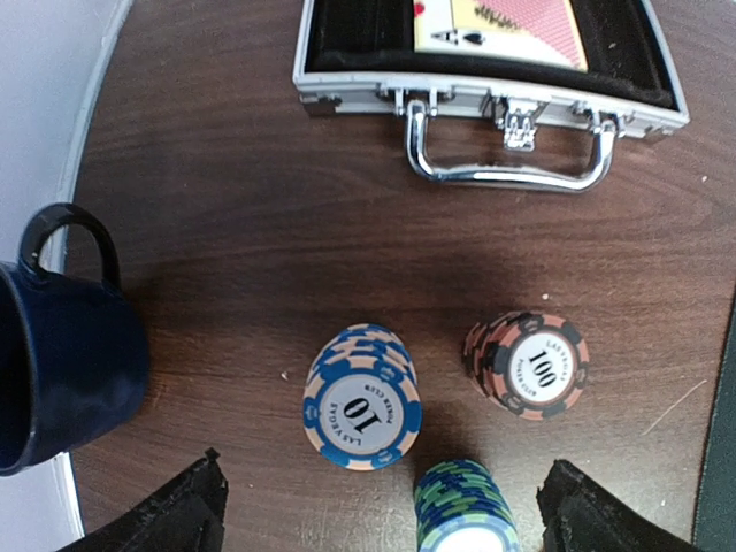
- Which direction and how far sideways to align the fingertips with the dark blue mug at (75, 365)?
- 119 mm left.
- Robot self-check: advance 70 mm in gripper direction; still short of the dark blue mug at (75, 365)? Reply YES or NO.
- NO.
